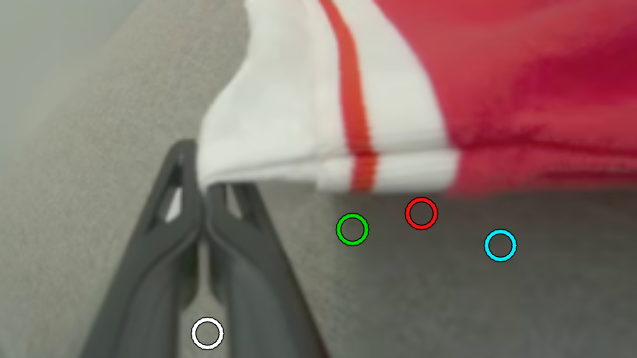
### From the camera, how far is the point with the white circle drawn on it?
205 millimetres

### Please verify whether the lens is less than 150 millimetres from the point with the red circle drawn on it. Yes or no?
No

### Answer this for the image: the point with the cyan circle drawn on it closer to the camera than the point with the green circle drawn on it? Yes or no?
Yes

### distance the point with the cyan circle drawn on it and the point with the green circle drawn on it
47 millimetres

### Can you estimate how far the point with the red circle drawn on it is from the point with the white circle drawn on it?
91 millimetres

